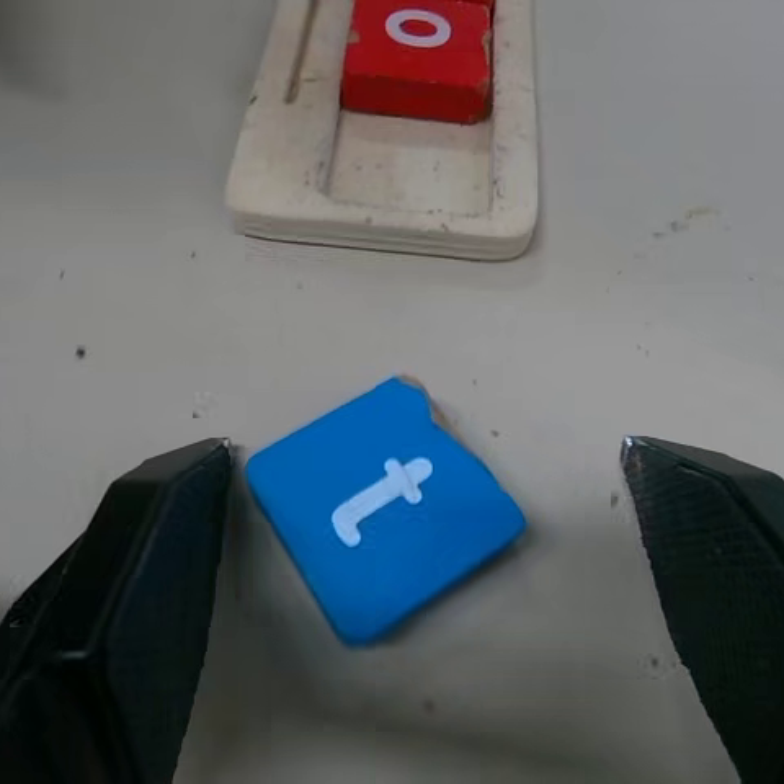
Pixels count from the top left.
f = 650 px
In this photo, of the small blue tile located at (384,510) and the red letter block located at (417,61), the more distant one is the red letter block.
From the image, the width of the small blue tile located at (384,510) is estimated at 3 centimeters.
